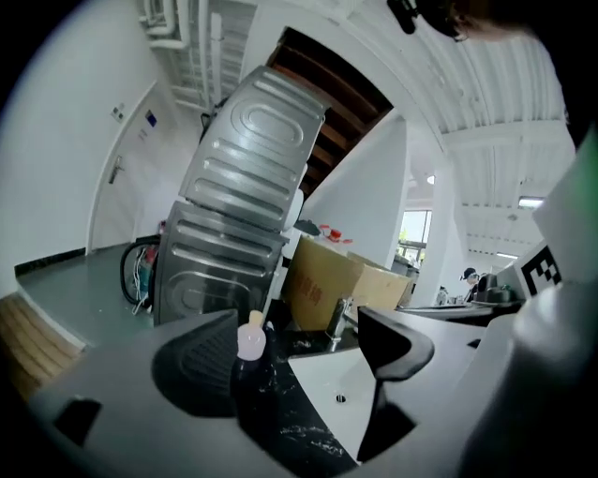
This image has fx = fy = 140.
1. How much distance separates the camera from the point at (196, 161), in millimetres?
Around 442 mm.
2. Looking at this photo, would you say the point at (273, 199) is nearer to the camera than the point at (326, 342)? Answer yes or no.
No.
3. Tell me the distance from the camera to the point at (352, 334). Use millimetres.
Around 495 mm.
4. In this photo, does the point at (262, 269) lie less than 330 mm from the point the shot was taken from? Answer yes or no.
No.
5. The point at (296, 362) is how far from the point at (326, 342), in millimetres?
Around 149 mm.
